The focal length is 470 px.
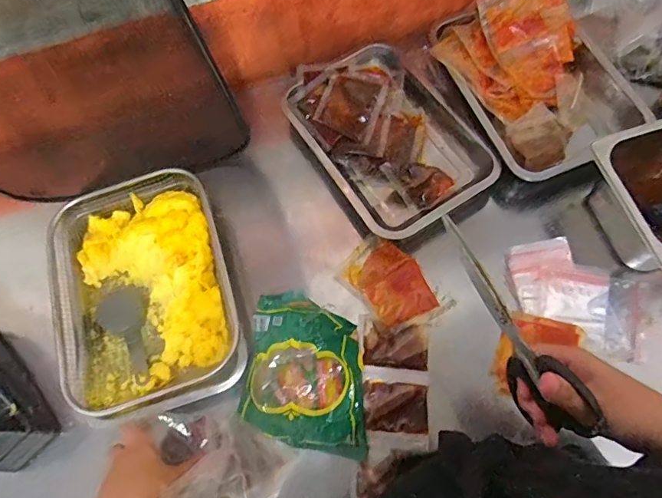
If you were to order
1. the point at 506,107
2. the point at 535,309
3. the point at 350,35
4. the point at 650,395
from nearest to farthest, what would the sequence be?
1. the point at 650,395
2. the point at 535,309
3. the point at 506,107
4. the point at 350,35

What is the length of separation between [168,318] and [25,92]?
38.9 cm

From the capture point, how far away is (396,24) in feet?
2.445

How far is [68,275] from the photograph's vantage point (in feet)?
2.014

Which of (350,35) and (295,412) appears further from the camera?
(350,35)

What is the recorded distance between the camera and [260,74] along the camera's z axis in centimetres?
76.7

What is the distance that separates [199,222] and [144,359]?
0.190m

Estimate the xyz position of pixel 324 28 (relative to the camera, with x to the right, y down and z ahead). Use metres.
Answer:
(-0.010, -0.335, 0.718)

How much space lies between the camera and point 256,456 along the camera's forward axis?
533mm

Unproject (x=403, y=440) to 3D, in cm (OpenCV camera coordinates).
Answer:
(8.4, 22.2, 54.1)

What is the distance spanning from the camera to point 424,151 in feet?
2.318

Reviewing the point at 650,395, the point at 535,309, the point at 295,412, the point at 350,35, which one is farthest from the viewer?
the point at 350,35

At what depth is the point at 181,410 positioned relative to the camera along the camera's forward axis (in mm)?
557

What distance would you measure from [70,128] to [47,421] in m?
0.417

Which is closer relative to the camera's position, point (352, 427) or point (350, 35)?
point (352, 427)

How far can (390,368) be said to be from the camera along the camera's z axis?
57.0 centimetres

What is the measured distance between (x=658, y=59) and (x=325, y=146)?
0.490 meters

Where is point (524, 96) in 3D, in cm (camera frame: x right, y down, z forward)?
(27.5, -21.7, 66.5)

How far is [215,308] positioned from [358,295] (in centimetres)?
18.5

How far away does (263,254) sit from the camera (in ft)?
2.492

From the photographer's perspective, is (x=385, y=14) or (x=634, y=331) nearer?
(x=634, y=331)

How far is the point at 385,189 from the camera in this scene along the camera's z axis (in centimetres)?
65.5

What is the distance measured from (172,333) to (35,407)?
0.181m
